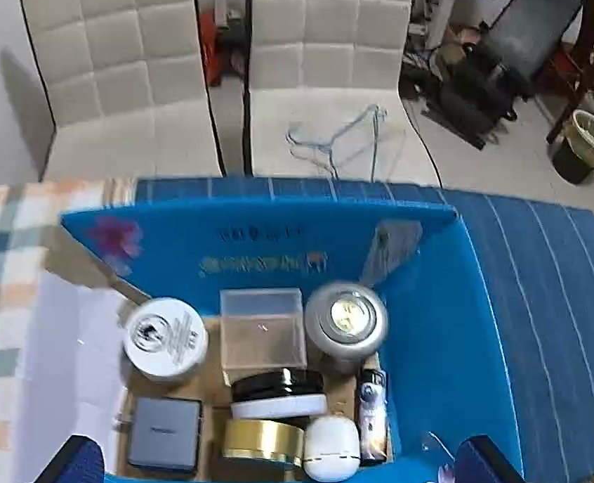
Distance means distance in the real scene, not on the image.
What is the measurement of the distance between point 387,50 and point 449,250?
0.856 metres

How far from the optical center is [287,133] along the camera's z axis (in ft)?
3.179

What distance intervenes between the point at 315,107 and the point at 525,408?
0.855m

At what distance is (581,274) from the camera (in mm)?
465

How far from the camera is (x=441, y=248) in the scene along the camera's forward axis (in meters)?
0.349

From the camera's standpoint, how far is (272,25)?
3.081 feet

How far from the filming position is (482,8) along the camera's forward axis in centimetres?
190.5

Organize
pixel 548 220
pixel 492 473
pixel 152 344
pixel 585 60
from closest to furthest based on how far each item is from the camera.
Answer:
pixel 492 473 → pixel 152 344 → pixel 548 220 → pixel 585 60

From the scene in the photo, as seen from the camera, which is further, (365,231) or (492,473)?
(365,231)

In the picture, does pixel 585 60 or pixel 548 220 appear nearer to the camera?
pixel 548 220

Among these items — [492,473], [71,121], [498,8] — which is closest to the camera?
[492,473]

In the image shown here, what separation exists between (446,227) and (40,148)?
1253 millimetres

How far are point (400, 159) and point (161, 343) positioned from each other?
0.764m

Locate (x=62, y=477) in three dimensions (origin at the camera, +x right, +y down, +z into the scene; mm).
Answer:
(-55, 53, 78)

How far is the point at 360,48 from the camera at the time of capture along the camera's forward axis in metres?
1.017

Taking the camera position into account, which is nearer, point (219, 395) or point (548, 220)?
point (219, 395)

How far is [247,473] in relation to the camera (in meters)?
0.310

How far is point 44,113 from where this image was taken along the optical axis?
3.770 ft

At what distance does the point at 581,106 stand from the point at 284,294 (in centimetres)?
259.3

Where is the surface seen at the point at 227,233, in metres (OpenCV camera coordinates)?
(-0.055, -0.007, 0.343)

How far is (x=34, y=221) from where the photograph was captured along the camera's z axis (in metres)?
0.435

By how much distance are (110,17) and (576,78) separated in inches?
74.02

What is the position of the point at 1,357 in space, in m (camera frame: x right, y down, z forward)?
(-0.296, 0.104, 0.346)
